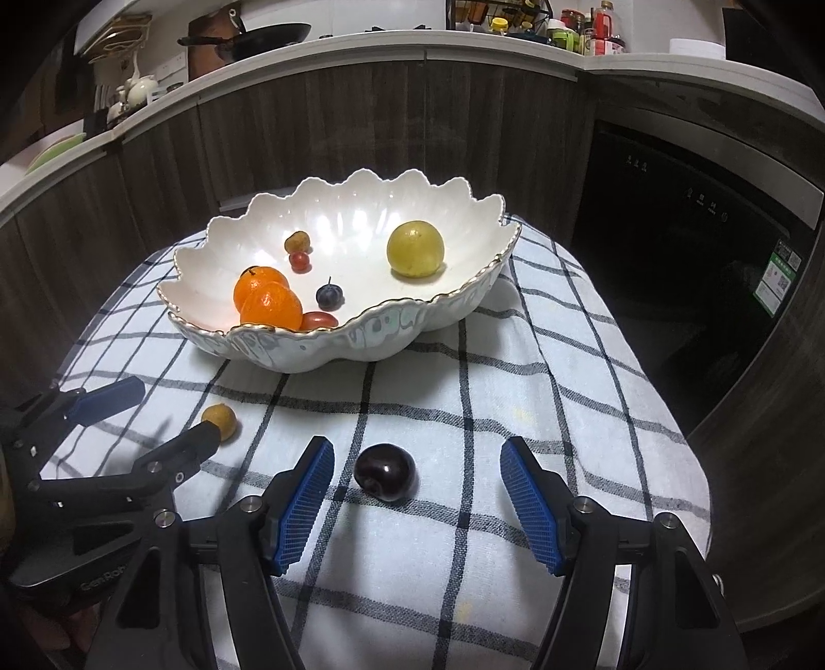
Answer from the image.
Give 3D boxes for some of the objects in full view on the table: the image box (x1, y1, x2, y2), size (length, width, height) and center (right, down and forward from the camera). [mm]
- dark cherry: [354, 443, 416, 502]; [27, 23, 20]; [-12, 65, 136] mm

